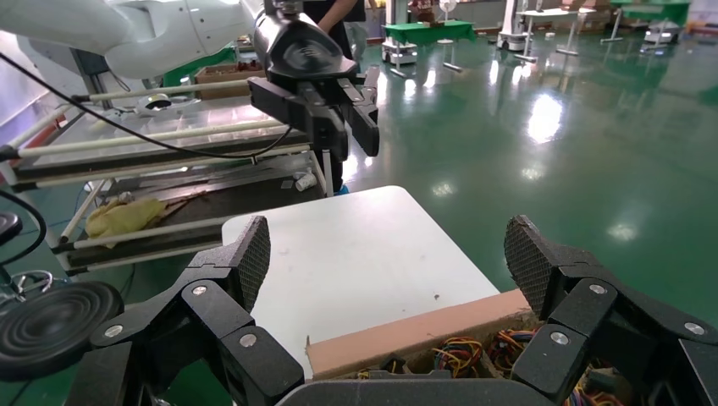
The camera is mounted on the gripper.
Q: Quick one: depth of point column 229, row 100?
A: 1.660 metres
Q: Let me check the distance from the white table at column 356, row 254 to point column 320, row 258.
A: 0.083 metres
